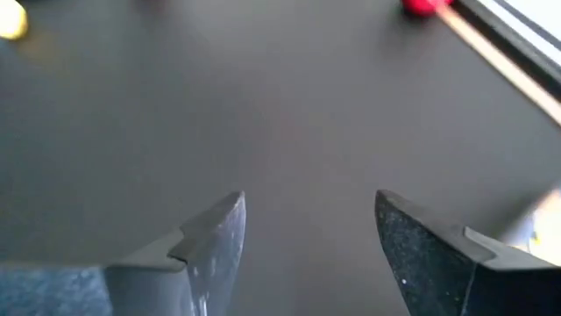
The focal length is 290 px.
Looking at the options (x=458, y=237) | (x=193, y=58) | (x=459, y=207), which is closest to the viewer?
(x=458, y=237)

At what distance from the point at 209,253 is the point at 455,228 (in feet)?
0.199

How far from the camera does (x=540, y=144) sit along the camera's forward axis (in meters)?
0.292

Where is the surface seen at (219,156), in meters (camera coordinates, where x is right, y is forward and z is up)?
(-0.066, 0.314, 0.000)

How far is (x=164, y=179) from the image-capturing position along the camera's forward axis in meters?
0.308

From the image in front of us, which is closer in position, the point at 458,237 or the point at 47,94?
the point at 458,237

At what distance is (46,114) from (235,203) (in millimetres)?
399

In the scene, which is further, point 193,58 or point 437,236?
point 193,58

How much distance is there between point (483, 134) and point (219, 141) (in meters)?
0.288

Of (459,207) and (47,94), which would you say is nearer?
(459,207)

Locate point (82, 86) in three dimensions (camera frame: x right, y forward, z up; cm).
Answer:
(-26.1, 37.4, 9.3)

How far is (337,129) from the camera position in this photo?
31.7 centimetres

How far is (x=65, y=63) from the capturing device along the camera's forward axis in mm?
394

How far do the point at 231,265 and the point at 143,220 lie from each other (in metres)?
0.243

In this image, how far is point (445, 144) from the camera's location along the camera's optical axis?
11.82 inches

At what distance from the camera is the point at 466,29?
14.17 inches

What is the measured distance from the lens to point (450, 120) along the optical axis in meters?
0.311

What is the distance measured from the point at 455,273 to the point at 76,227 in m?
0.343

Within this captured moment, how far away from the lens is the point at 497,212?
10.52 inches

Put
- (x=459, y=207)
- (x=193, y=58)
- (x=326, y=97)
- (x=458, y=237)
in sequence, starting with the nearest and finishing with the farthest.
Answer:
(x=458, y=237)
(x=459, y=207)
(x=326, y=97)
(x=193, y=58)

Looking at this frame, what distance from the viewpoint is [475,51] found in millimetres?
347

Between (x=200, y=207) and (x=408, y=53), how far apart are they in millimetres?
312

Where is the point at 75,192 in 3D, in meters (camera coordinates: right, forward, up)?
(-0.224, 0.309, -0.040)
